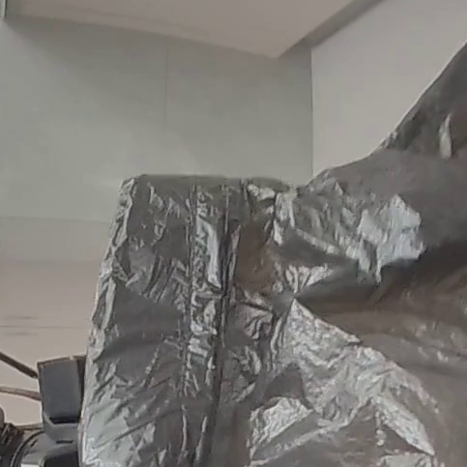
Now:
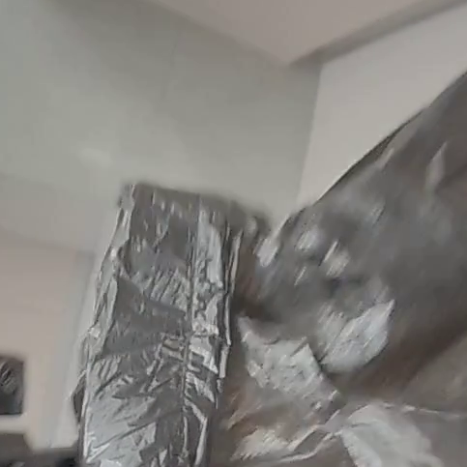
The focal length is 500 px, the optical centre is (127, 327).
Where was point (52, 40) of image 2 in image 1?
[53, 85]
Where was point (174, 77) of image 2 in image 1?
[172, 94]
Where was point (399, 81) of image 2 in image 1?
[385, 53]
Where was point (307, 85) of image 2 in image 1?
[301, 74]
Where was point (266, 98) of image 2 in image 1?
[263, 93]
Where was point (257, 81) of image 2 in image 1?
[251, 80]
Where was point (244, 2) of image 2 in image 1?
[221, 11]
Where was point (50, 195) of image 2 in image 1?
[79, 228]
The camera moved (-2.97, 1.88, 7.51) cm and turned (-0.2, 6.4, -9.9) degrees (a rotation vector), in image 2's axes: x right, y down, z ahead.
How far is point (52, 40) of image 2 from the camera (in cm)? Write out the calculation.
In image 1: (53, 85)
Lens distortion: too large to triangulate
Depth by eye ≈ 90.1 cm
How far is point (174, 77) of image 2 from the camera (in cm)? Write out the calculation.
In image 1: (172, 94)
Lens distortion: too large to triangulate
Depth by eye ≈ 100.3 cm
